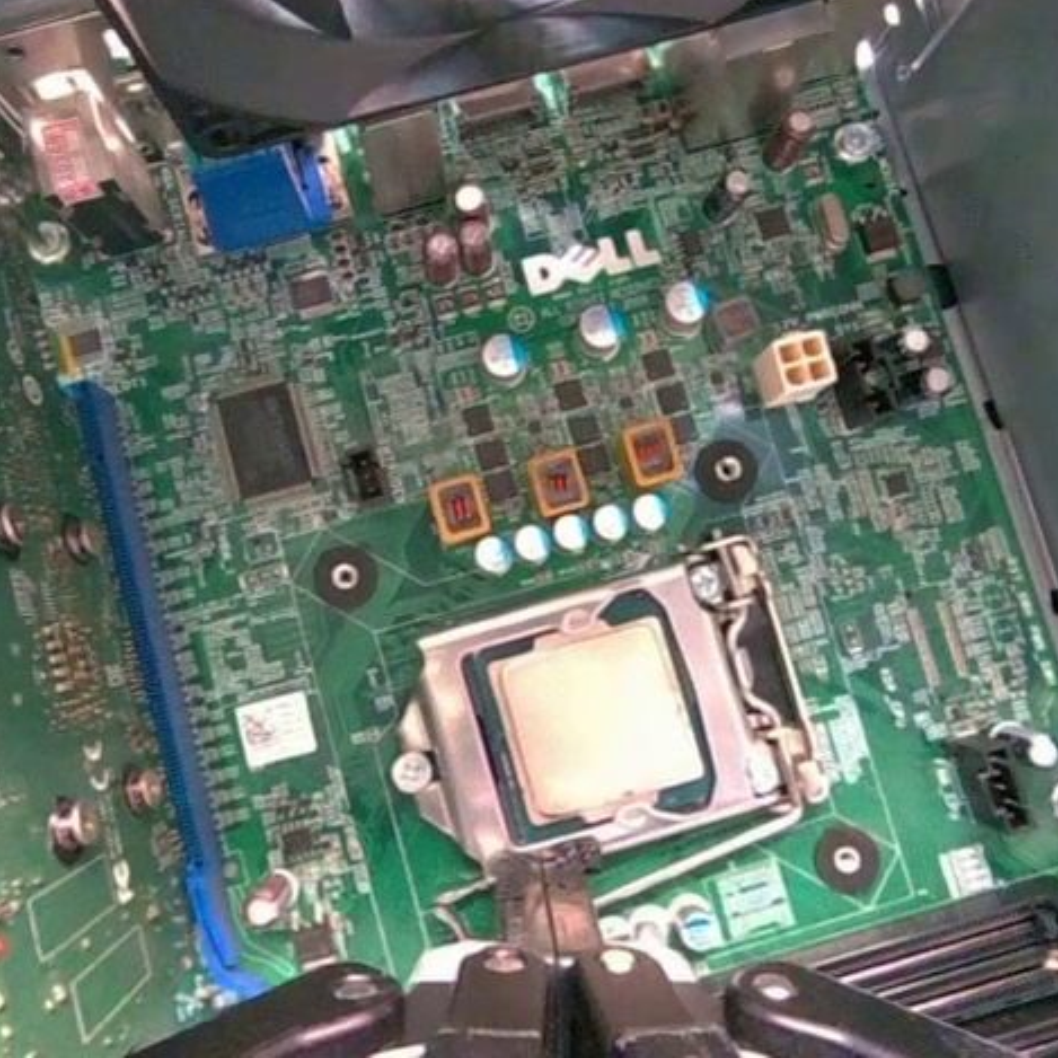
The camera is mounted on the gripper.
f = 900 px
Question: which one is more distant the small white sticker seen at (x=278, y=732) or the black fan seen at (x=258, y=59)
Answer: The small white sticker is farther.

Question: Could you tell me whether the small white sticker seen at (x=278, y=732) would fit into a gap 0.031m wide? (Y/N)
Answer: Y

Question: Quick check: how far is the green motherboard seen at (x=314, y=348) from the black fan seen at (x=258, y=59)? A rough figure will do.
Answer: 0.07m or so.

